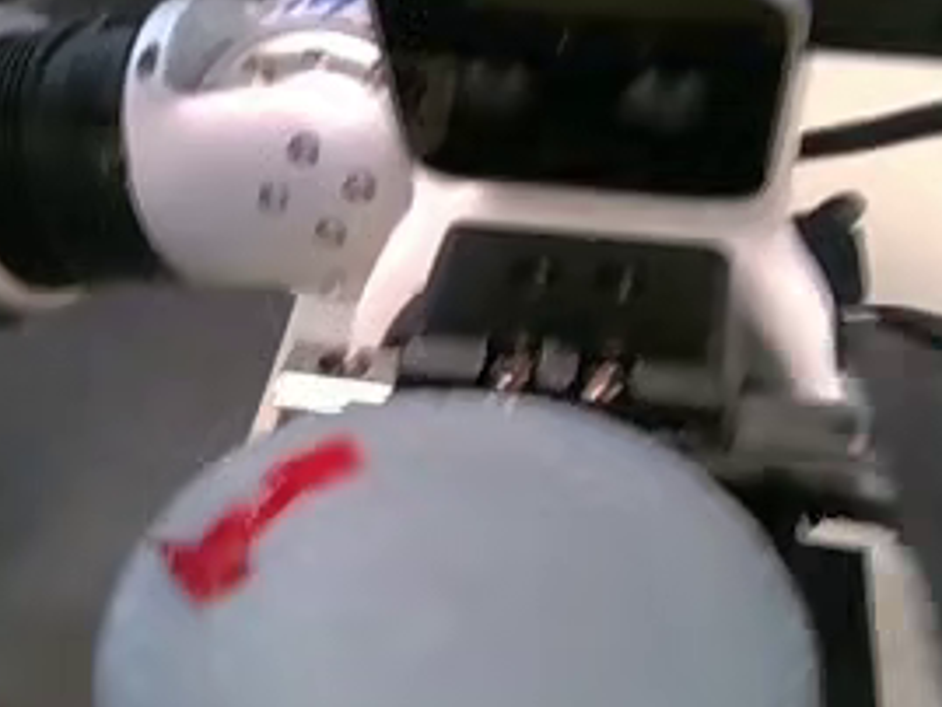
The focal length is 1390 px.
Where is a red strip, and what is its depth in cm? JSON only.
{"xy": [211, 568], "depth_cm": 8.9}
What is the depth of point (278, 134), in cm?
25.4
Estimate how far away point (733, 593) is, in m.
0.088
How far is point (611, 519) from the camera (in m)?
0.091
